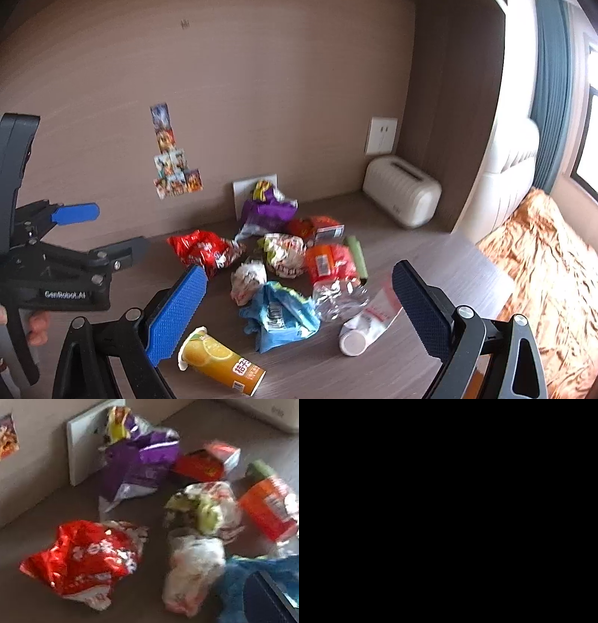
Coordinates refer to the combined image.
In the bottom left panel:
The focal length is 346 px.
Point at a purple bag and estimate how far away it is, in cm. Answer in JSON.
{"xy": [138, 467], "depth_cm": 33.5}
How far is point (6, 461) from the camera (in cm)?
31.2
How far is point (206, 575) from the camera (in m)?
0.260
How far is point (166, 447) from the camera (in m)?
0.349
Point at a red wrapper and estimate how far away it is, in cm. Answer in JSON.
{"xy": [87, 561], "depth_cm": 26.1}
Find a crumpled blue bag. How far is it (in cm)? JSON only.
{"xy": [232, 595], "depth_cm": 24.2}
